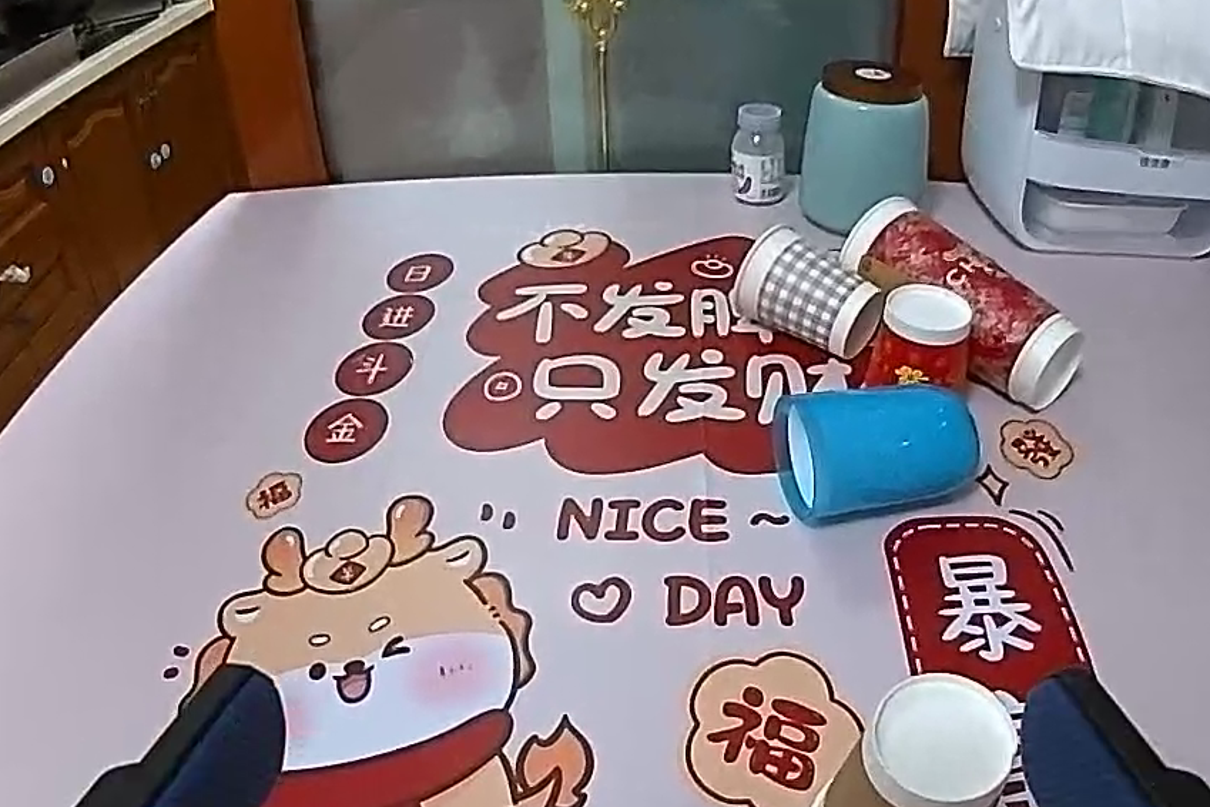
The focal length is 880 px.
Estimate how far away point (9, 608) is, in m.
0.43
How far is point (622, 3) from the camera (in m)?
0.80
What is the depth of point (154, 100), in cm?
180.0
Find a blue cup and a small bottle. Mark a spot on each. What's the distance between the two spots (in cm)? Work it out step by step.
Blue cup: at (872, 446), depth ≈ 45.1 cm
Small bottle: at (761, 177), depth ≈ 78.1 cm
Gap in the image plane ≈ 24.1 cm
Depth gap = 78.1 - 45.1 = 33.0 cm
Total distance = √(gap in the image plane² + depth gap²) = √(24.1² + 33.0²) = 40.9 cm
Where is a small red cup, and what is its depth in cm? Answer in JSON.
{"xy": [919, 344], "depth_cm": 49.7}
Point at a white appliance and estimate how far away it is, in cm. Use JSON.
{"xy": [1126, 49], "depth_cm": 57.2}
